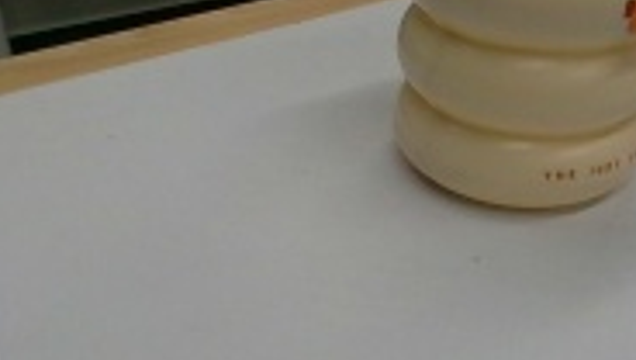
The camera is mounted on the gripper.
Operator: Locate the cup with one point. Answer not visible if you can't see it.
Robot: (544, 43)
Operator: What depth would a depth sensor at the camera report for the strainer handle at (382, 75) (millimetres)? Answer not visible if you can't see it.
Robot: not visible
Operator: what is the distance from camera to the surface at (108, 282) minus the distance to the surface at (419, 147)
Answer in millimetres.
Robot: -40 millimeters
